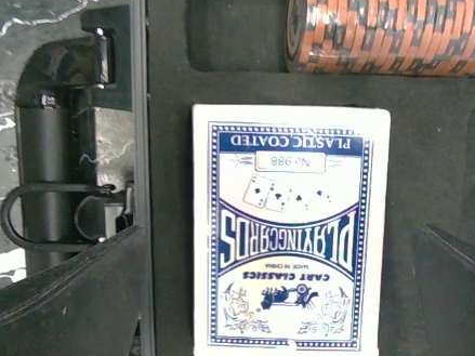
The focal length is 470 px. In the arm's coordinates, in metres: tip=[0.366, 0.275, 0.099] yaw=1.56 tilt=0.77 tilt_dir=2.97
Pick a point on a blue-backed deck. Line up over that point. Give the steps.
Blue-backed deck: at (290, 169)
Going straight down, the gripper lands at: (256, 219)
Error right in the picture: about 0.012 m
Error up in the picture: about 0.017 m
Picture right, in the arm's axes = (cos(yaw), sin(yaw)) = (cos(1.56), sin(1.56)) = (0.011, 1.000)
Picture up, in the arm's axes = (-sin(yaw), cos(yaw)) = (-1.000, 0.011)
Move = error right * picture right + error up * picture up = 0.012 * (0.011, 1.000) + 0.017 * (-1.000, 0.011) = (-0.017, 0.012) m
New position = tip + move = (0.366, 0.275) + (-0.017, 0.012) = (0.349, 0.287) m
Distance to move = sqrt((-0.017)^2 + 0.012^2) = 0.021 m
Lined up already (within 0.02 m)? 0.021 >= 0.02, so no
